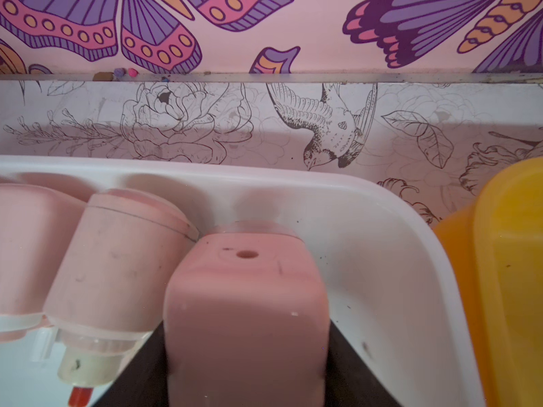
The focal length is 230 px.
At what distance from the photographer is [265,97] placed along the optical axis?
9.42 inches

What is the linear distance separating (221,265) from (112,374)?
0.081m

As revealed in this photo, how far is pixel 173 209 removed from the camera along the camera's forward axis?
0.379 ft

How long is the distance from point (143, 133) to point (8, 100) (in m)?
0.181

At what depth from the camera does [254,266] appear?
74 millimetres

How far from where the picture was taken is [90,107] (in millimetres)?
230

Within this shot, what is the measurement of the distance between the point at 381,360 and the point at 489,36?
29.2 centimetres

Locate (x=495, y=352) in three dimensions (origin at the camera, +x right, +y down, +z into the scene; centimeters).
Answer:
(9.2, 5.8, 10.8)

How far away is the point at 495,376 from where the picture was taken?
0.345 ft

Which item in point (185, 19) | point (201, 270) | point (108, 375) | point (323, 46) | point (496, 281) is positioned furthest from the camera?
point (323, 46)

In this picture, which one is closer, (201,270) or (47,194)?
(201,270)

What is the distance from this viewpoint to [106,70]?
26.5 centimetres

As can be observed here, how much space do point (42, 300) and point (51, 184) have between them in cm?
6.9

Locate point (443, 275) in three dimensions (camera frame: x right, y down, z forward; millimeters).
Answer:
(76, 30, 113)

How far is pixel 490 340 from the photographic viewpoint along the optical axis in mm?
109

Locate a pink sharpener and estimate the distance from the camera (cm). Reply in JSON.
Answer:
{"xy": [246, 282], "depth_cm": 6.8}

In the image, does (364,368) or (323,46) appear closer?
(364,368)

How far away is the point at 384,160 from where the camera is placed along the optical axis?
21.8cm
